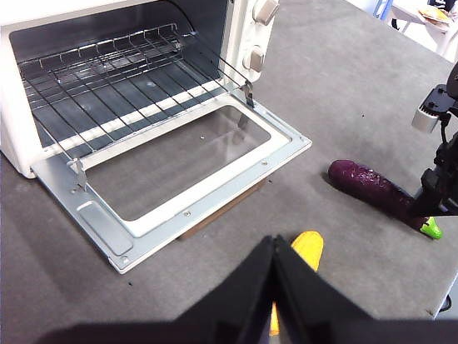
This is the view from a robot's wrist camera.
Lateral shift needed to align the end effector with the eggplant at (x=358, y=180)?
Right 114 millimetres.

If I'm looking through this camera, how far away is the eggplant?
506 millimetres.

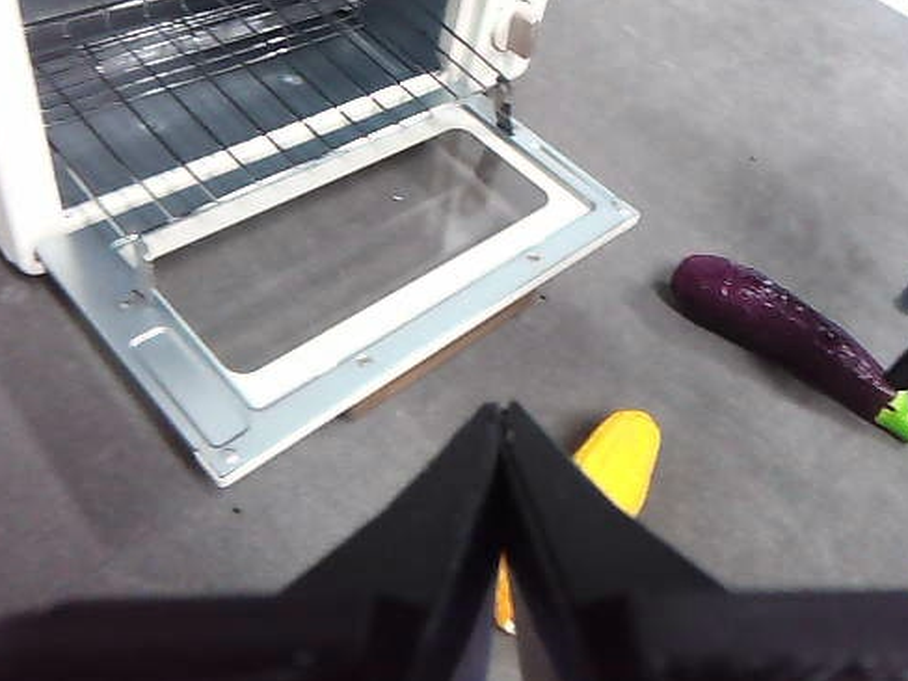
Lateral shift needed to align the end effector with the eggplant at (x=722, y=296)?
Right 134 millimetres.

If I'm looking through this camera, how far away is the eggplant?
510 millimetres.

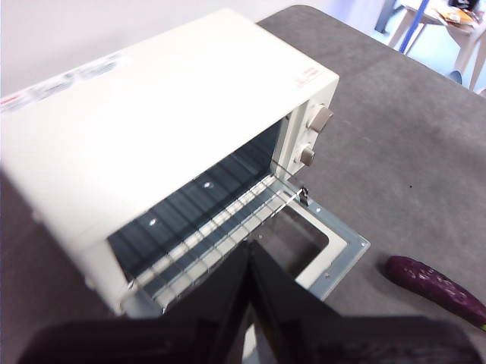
Lateral shift needed to align the end effector with the eggplant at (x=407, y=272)?
Right 215 millimetres.

If I'm looking through this camera, how far away is the eggplant?
473 millimetres.

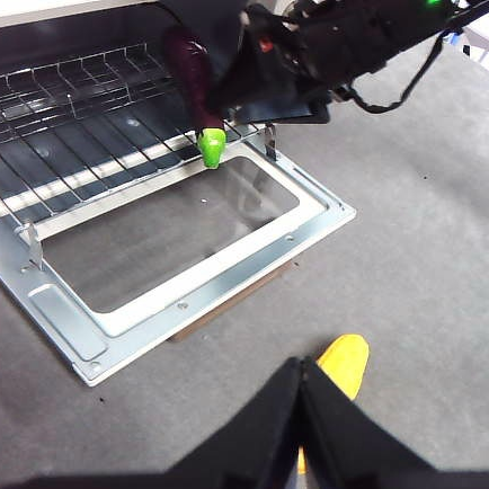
Lateral shift needed to align the end effector with the eggplant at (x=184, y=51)?
Left 102 millimetres.

If I'm looking through this camera, how far away is the eggplant?
451 millimetres.

